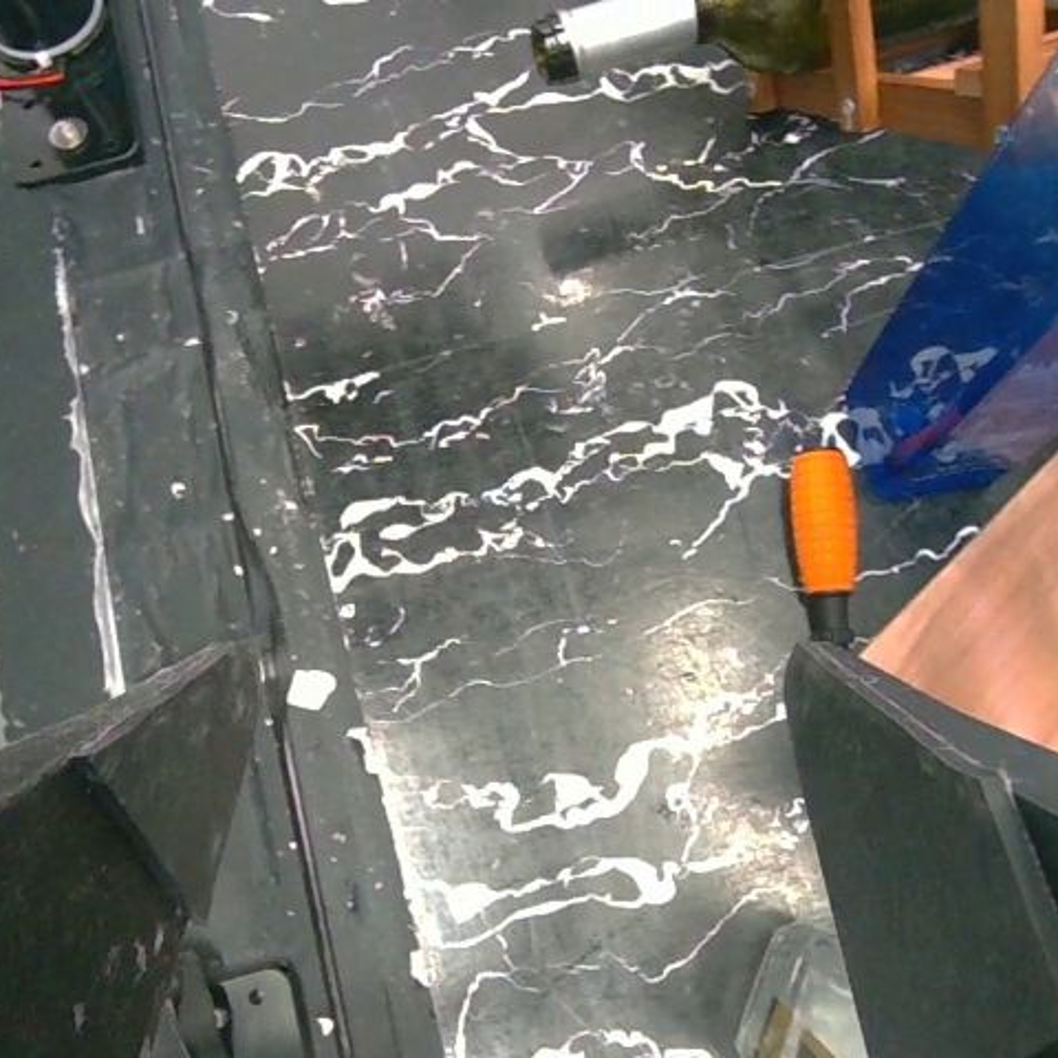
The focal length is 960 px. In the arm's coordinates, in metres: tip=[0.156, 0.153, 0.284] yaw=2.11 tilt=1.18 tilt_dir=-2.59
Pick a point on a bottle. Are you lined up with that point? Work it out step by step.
Bottle: pixel (567, 56)
Going straight down, the gripper lands at: (540, 777)
Gap right in the image ~ 0.015 m
Gap up in the image ~ 0.295 m
Image right, in the arm's axes = (cos(yaw), sin(yaw)) = (cos(2.11), sin(2.11)) = (-0.513, 0.858)
Image up, in the arm's axes = (-sin(yaw), cos(yaw)) = (-0.858, -0.513)
Move = gap right * image right + gap up * image up = 0.015 * (-0.513, 0.858) + 0.295 * (-0.858, -0.513) = (-0.261, -0.138) m
New position = tip + move = (0.156, 0.153) + (-0.261, -0.138) = (-0.105, 0.015) m
Distance to move = sqrt((-0.261)**2 + (-0.138)**2) = 0.295 m
Lined up (within 0.02 m)? 0.295 >= 0.02, so no
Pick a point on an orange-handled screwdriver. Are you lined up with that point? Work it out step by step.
Orange-handled screwdriver: pixel (821, 468)
Going straight down, the gripper lands at: (540, 777)
Gap right in the image ~ 0.123 m
Gap up in the image ~ 0.128 m
Image right, in the arm's axes = (cos(yaw), sin(yaw)) = (cos(2.11), sin(2.11)) = (-0.513, 0.858)
Image up, in the arm's axes = (-sin(yaw), cos(yaw)) = (-0.858, -0.513)
Move = gap right * image right + gap up * image up = 0.123 * (-0.513, 0.858) + 0.128 * (-0.858, -0.513) = (-0.173, 0.040) m
New position = tip + move = (0.156, 0.153) + (-0.173, 0.040) = (-0.017, 0.193) m
Distance to move = sqrt((-0.173)**2 + 0.040**2) = 0.178 m
Lined up (within 0.02 m)? 0.178 >= 0.02, so no
